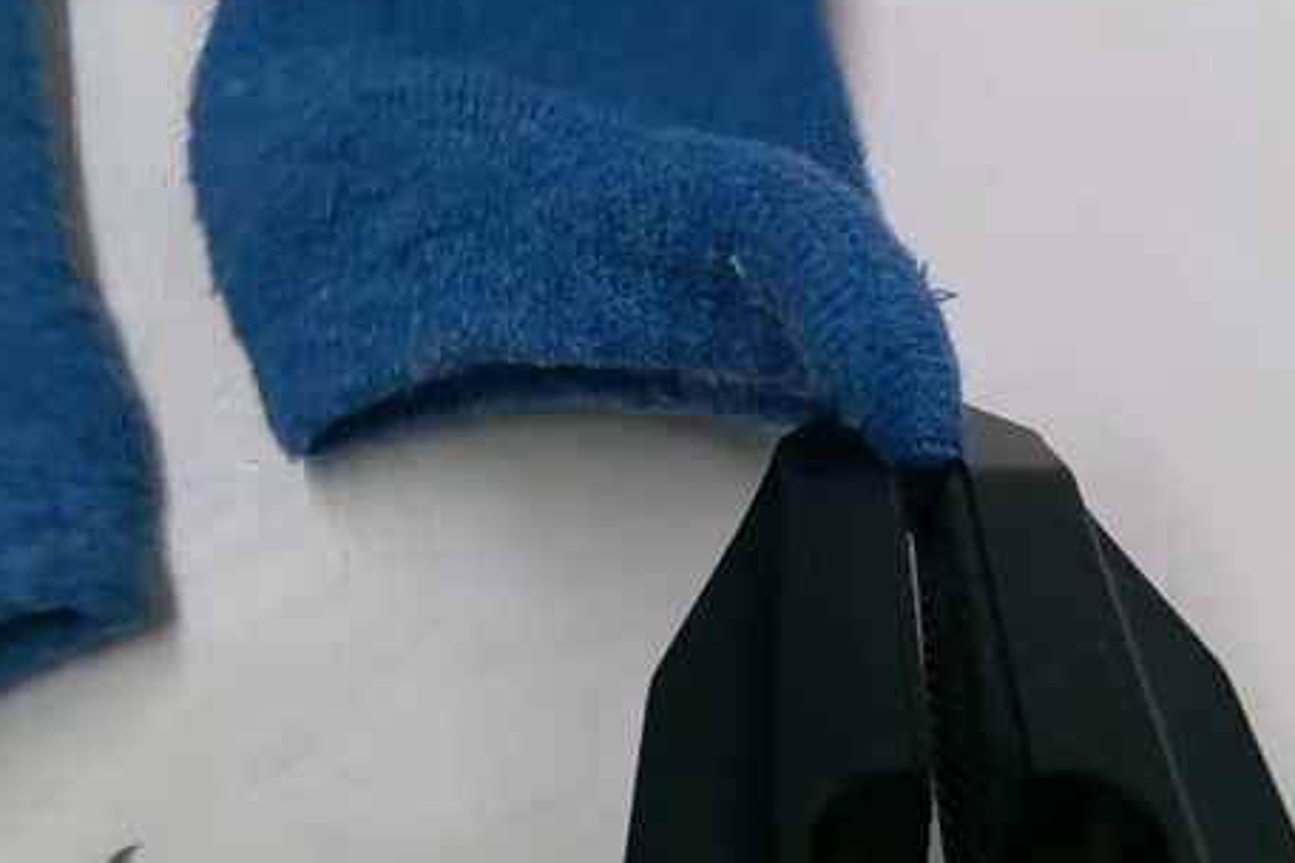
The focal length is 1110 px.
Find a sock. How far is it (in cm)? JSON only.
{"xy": [529, 151], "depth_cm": 11.3}
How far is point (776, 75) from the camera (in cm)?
12.9
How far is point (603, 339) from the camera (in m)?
0.105
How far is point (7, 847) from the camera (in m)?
0.099
